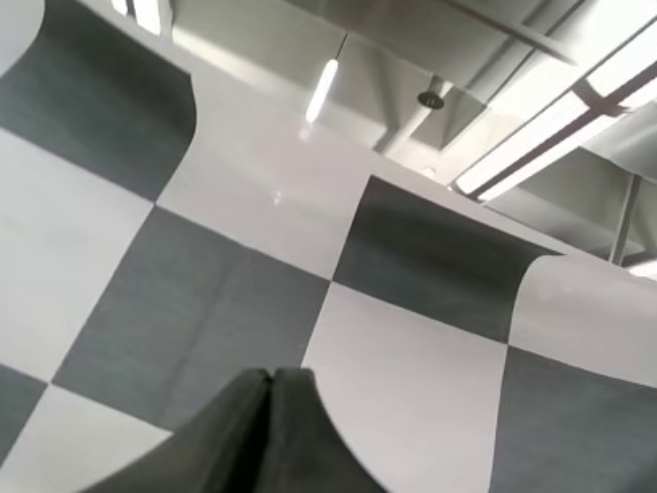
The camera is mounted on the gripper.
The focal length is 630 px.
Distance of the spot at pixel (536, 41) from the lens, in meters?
2.2

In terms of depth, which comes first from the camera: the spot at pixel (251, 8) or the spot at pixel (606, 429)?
spot at pixel (606, 429)

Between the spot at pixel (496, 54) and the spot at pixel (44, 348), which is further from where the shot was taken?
spot at pixel (496, 54)

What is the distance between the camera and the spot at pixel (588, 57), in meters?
2.2

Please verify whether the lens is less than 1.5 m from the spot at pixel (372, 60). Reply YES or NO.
NO

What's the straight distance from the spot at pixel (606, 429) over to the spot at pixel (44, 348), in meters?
0.4

